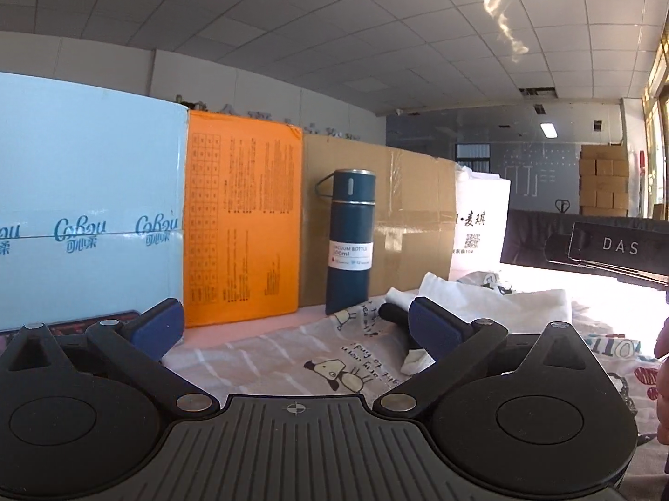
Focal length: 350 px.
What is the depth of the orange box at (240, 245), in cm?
48.6
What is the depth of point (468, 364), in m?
0.072
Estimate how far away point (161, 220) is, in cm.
34.5
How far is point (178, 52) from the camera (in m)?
3.766
